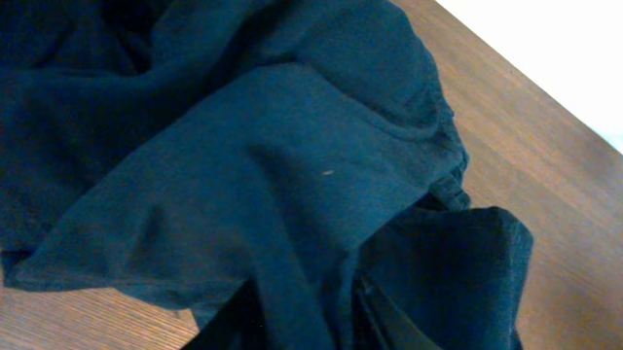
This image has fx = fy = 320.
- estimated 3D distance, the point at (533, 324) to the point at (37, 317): 49.5cm
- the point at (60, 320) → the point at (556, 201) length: 56.6cm
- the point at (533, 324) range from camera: 37.9cm
